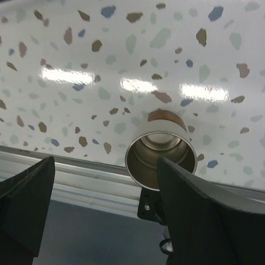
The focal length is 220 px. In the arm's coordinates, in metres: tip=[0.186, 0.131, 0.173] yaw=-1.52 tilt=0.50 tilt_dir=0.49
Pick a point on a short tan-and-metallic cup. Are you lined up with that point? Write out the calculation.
Short tan-and-metallic cup: at (146, 160)
Spot straight below the gripper: (134, 98)
Error right in the picture ≈ 0.025 m
Error up in the picture ≈ -0.075 m
Picture right, in the arm's axes = (cos(yaw), sin(yaw)) = (cos(-1.52), sin(-1.52)) = (0.051, -0.999)
Picture up, in the arm's axes = (-sin(yaw), cos(yaw)) = (0.999, 0.051)
Move = error right · picture right + error up · picture up = 0.025 · (0.051, -0.999) + (-0.075) · (0.999, 0.051) = (-0.074, -0.029) m
New position = tip + move = (0.186, 0.131) + (-0.074, -0.029) = (0.112, 0.102) m
Distance to move = √((-0.074)² + (-0.029)²) = 0.079 m
Lined up (within 0.02 m)? 0.079 ≥ 0.02, so no
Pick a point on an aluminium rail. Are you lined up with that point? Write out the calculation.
Aluminium rail: at (80, 180)
Spot straight below the gripper: (134, 98)
Error right in the picture ≈ -0.086 m
Error up in the picture ≈ -0.152 m
Picture right, in the arm's axes = (cos(yaw), sin(yaw)) = (cos(-1.52), sin(-1.52)) = (0.051, -0.999)
Picture up, in the arm's axes = (-sin(yaw), cos(yaw)) = (0.999, 0.051)
Move = error right · picture right + error up · picture up = -0.086 · (0.051, -0.999) + (-0.152) · (0.999, 0.051) = (-0.156, 0.078) m
New position = tip + move = (0.186, 0.131) + (-0.156, 0.078) = (0.030, 0.209) m
Distance to move = √((-0.156)² + 0.078²) = 0.174 m
Lined up (within 0.02 m)? 0.174 ≥ 0.02, so no
